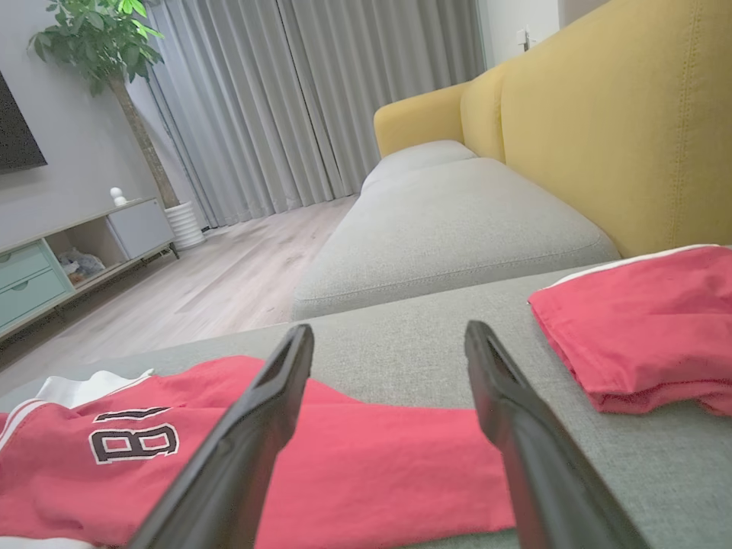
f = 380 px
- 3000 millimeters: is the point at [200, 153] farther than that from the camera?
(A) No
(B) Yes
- (B) Yes
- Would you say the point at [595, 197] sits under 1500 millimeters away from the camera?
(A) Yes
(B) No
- (A) Yes
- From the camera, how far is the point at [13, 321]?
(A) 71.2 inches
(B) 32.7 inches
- (A) 71.2 inches
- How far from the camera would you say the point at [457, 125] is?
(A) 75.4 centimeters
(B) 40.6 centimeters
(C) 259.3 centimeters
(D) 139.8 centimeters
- (C) 259.3 centimeters
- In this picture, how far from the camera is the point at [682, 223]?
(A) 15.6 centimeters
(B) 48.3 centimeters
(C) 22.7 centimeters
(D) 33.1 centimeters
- (B) 48.3 centimeters
